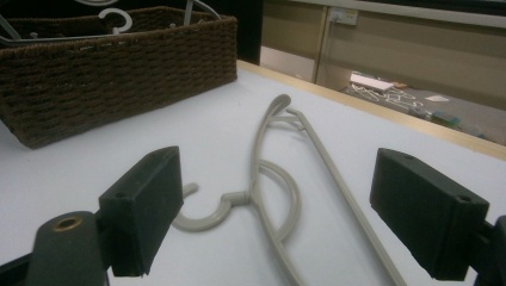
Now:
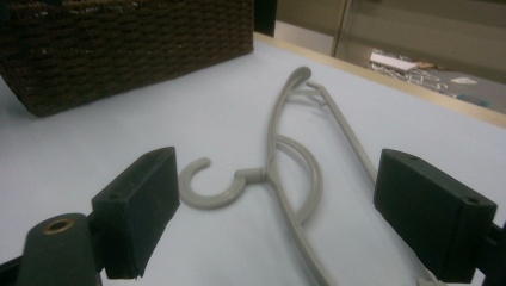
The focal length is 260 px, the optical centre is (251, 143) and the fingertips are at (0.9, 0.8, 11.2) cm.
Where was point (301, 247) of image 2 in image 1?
[282, 262]
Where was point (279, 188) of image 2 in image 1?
[262, 209]
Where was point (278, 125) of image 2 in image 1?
[261, 150]
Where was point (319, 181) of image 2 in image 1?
[298, 202]
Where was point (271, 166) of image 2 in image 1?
[254, 189]
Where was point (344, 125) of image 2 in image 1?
[320, 149]
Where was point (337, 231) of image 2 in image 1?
[314, 248]
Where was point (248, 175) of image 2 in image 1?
[233, 198]
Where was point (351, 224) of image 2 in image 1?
[328, 241]
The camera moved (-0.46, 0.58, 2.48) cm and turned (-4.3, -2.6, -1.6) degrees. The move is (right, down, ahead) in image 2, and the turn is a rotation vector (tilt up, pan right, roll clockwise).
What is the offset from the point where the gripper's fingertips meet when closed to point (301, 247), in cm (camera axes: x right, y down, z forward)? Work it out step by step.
Match in image 1: (282, 262)
Lens distortion: small
Without the rotation = (282, 262) rotated by (4.3, 2.6, 1.6) degrees = (290, 241)
Parallax in x = 290 - 301 = -11 px
Pixels from centre = 290 - 251 = 39 px
Depth = (focal length * move right - pixels from centre * move ahead) / parallax = (260 * (-0.46) - 39 * 2.48) / (-11) = (-119.6 - 96.72) / (-11) = -216.32 / (-11) = 19.7 cm
Right of the camera = (x - centre x) * depth / focal length = (301 - 251) * 19.7 / 260 = 3.8 cm
Down from the camera = (y - centre y) * depth / focal length = (247 - 143) * 19.7 / 260 = 7.9 cm
From the fingertips = (right, down, depth) - fingertips = (3.8, 7.9, 19.7) - (0.9, 0.8, 11.2) = (2.9, 7.1, 8.5) cm
Between the fingers? no
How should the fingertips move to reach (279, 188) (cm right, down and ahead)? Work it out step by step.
Match in image 1: (262, 209)
Lens distortion: small
Without the rotation = (262, 209) rotated by (4.3, 2.6, 1.6) degrees = (272, 189)
Parallax in x = 272 - 279 = -7 px, too small to triangulate
Depth by eye ~ 22.7 cm
Right of the camera = (x - centre x) * depth / focal length = (279 - 251) * 22.7 / 260 = 2.4 cm
Down from the camera = (y - centre y) * depth / focal length = (188 - 143) * 22.7 / 260 = 3.9 cm
From the fingertips = (right, down, depth) - fingertips = (2.4, 3.9, 22.7) - (0.9, 0.8, 11.2) = (1.5, 3.1, 11.5) cm
Between the fingers? no
